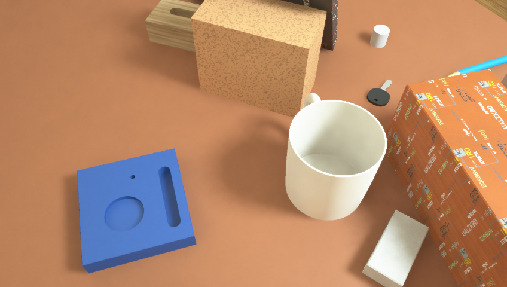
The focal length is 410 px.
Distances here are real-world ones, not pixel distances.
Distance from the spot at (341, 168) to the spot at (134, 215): 21.1 cm
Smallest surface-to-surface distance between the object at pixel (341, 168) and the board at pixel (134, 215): 9.7 cm
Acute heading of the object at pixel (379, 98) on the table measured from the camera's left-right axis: 54 degrees
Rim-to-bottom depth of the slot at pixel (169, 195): 1.0 cm
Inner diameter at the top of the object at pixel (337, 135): 8.0 cm
